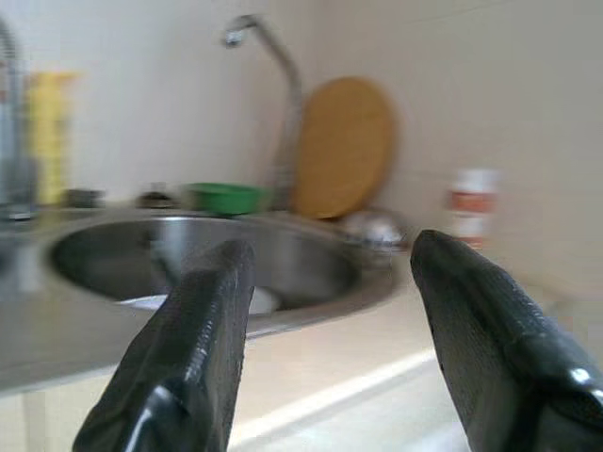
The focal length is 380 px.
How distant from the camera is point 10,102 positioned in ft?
1.52

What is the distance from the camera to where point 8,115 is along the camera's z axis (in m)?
0.47

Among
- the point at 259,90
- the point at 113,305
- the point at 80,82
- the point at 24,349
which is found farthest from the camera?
the point at 259,90

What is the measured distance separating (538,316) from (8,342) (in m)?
0.27

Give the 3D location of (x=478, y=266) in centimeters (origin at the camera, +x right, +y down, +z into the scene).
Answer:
(3.4, 0.9, 7.4)

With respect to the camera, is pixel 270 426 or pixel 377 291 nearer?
pixel 270 426

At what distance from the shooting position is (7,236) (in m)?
0.43

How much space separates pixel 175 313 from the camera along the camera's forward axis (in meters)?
0.06

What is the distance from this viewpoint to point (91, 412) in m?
0.06

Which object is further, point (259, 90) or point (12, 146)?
point (259, 90)

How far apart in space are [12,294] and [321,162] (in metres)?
0.57

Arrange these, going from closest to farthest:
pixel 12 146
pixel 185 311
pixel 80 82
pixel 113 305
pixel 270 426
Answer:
1. pixel 185 311
2. pixel 270 426
3. pixel 113 305
4. pixel 12 146
5. pixel 80 82

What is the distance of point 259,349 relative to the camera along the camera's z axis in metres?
0.24

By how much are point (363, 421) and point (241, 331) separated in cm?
16.5

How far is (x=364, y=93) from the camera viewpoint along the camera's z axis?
29.35 inches

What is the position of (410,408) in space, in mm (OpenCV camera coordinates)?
(68, 118, 239)

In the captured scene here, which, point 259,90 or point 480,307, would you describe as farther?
point 259,90

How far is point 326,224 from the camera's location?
72.8cm

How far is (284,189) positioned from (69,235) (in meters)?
0.42

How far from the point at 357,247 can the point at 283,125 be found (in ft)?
1.22

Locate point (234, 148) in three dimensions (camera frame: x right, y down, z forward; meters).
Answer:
(-0.140, -0.148, 0.782)

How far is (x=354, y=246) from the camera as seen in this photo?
58.4 centimetres

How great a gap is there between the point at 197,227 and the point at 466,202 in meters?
0.43
